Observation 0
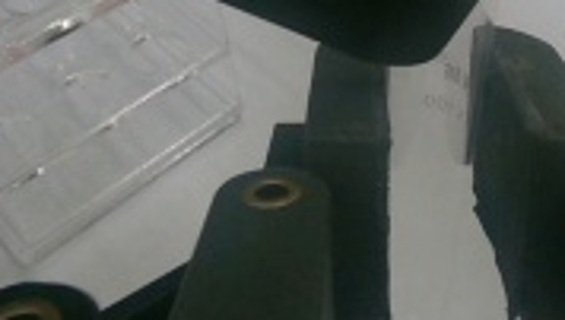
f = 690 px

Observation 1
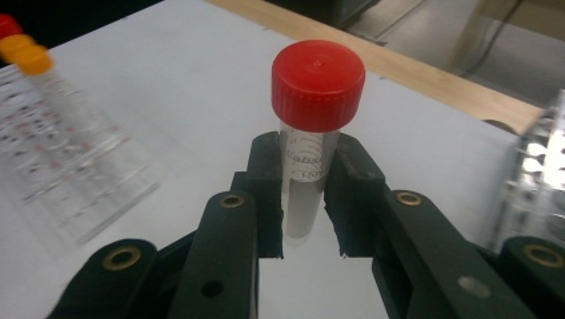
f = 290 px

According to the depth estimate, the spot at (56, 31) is 55.7 cm from the camera.
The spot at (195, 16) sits 47.5 cm from the camera.
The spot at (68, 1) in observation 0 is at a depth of 17.0 cm.
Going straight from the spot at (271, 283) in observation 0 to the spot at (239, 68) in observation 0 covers 19.2 cm.
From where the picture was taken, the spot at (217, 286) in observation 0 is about 6.3 cm away.
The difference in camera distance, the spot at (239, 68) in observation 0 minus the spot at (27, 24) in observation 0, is 8.3 cm.
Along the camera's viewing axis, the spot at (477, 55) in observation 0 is 9.0 cm out.
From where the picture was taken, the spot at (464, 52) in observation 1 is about 142.8 cm away.
